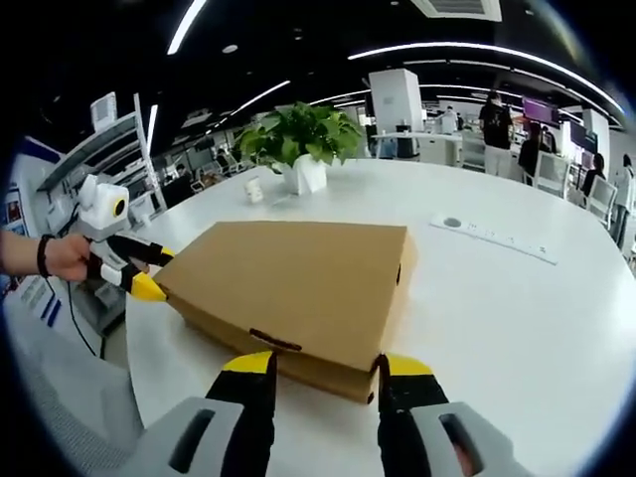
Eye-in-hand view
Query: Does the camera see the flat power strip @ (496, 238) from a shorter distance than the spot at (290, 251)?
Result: Nope.
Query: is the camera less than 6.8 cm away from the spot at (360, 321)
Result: Nope.
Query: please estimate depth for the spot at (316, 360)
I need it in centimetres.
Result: 10.2
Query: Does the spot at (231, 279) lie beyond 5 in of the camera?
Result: Yep.
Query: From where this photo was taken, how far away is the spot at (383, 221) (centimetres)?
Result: 41.5
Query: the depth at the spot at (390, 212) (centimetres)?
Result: 44.5
